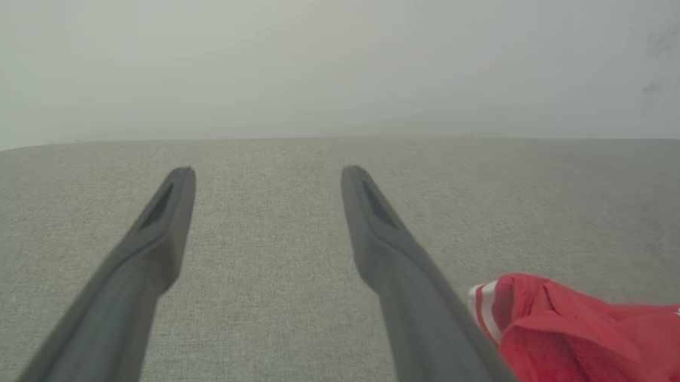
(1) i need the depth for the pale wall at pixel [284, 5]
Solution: 549 mm
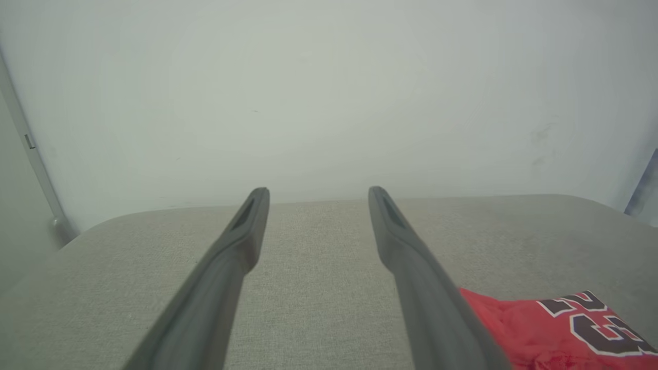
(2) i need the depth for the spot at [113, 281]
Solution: 302 mm
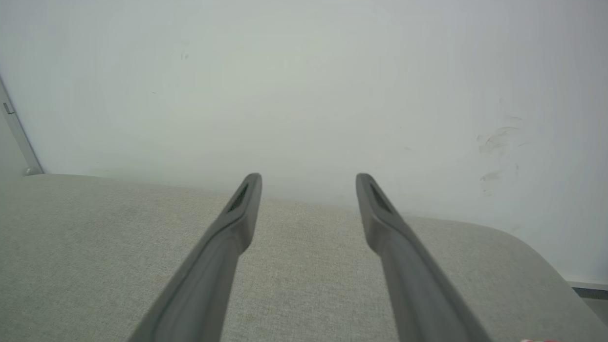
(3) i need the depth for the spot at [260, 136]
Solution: 609 mm
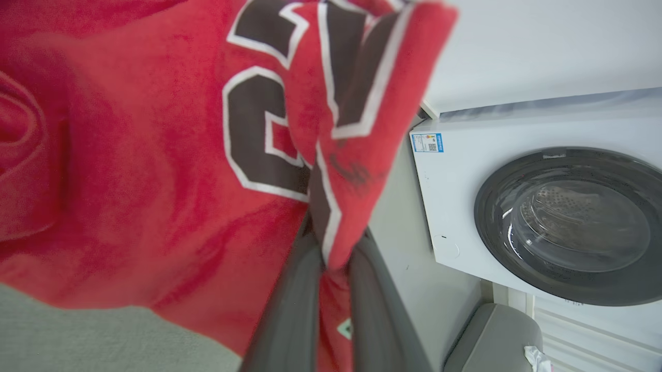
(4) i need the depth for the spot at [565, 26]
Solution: 470 mm
